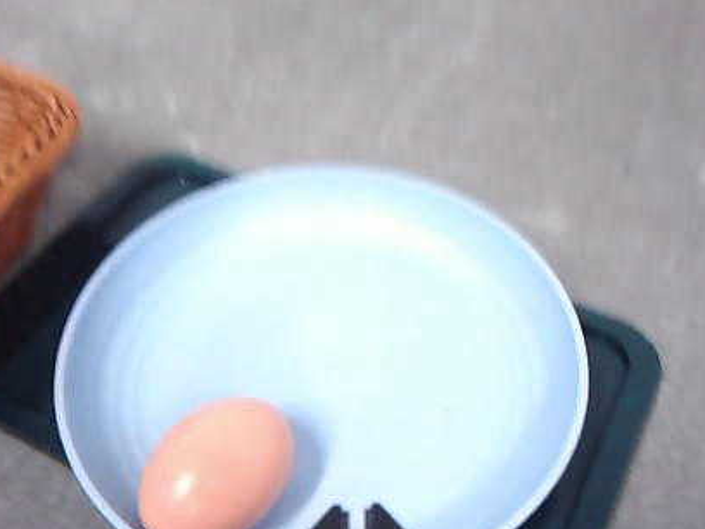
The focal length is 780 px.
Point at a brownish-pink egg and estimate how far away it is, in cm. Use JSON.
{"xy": [216, 474], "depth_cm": 25.1}
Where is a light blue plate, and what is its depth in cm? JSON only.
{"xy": [356, 325], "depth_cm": 33.2}
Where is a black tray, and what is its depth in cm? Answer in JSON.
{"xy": [598, 446], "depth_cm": 29.9}
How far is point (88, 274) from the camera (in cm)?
35.7
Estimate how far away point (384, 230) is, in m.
0.35
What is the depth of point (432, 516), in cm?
27.8
